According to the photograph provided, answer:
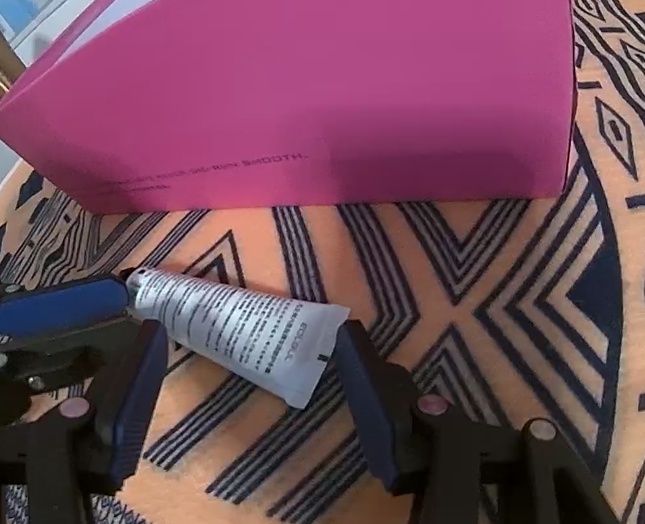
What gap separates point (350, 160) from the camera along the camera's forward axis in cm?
14.0

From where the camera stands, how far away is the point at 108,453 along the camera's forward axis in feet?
0.210

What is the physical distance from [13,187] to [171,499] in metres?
0.465

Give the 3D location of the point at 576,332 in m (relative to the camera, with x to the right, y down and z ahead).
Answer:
(0.077, 0.022, 0.101)

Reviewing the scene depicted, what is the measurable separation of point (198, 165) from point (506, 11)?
13.5 centimetres

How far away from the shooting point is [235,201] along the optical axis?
186 mm

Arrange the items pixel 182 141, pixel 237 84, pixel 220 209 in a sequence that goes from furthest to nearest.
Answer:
pixel 220 209 > pixel 182 141 > pixel 237 84

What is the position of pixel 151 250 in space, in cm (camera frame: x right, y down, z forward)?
(-9.1, -0.6, 20.0)

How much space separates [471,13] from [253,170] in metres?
0.106

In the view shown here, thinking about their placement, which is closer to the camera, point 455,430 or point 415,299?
point 455,430

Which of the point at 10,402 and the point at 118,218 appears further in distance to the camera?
the point at 118,218

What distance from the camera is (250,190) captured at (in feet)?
0.567

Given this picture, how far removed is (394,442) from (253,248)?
116 millimetres

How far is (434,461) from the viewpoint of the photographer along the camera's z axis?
0.218ft

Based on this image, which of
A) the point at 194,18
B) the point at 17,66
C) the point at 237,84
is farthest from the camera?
the point at 17,66

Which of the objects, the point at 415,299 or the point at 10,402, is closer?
the point at 10,402

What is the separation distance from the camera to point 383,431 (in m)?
0.078

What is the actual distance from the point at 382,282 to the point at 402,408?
0.202ft

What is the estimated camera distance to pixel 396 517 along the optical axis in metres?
0.093

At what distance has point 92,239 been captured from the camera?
232 millimetres

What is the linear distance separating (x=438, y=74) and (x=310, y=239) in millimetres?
85

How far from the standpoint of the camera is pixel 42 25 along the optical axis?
422 millimetres

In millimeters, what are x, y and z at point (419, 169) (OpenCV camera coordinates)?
(35, -32, 135)
